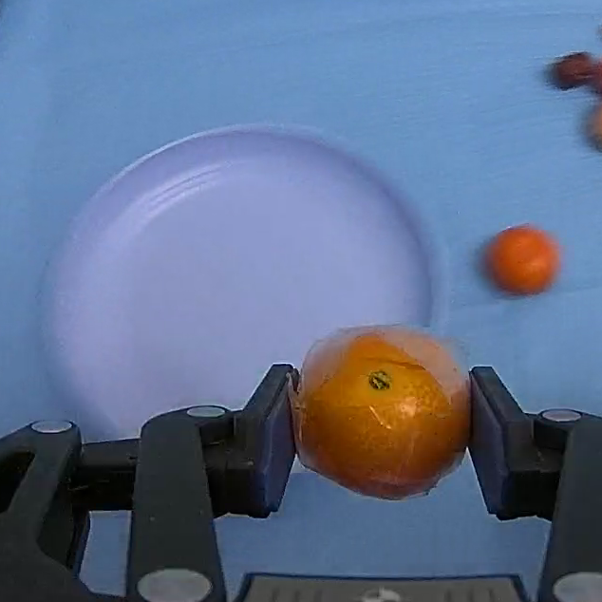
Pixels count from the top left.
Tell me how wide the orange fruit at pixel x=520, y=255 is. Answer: 39 mm
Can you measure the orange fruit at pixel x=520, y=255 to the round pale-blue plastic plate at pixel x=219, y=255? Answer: 158 mm
